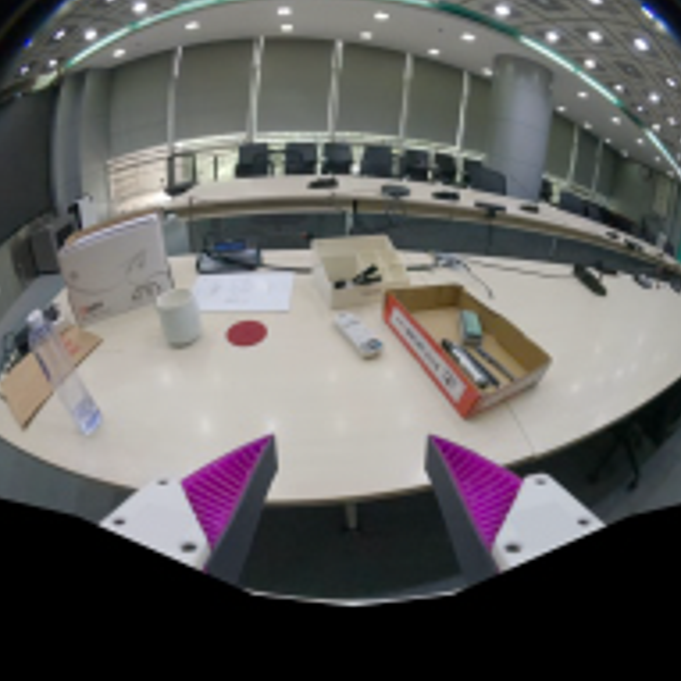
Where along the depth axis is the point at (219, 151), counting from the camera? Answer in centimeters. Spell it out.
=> four hundred sixteen centimetres
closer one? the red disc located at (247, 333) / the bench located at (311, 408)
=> the bench
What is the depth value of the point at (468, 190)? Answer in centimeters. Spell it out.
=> two hundred sixty-eight centimetres
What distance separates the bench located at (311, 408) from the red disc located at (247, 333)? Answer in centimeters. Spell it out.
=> twenty-five centimetres
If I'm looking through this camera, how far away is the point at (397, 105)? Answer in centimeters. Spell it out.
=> four hundred forty-four centimetres
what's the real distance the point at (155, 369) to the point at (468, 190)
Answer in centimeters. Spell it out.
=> three hundred twelve centimetres
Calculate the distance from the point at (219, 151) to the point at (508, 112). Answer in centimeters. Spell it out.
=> four hundred fifty-nine centimetres
